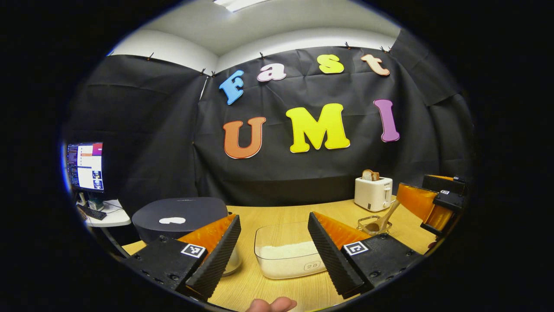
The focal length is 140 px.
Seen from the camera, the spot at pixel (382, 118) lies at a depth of fifty-six centimetres.
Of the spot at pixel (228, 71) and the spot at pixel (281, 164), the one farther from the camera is the spot at pixel (228, 71).
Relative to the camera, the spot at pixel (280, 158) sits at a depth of seventy-five centimetres.
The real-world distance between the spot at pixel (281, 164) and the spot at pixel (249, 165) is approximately nineteen centimetres.
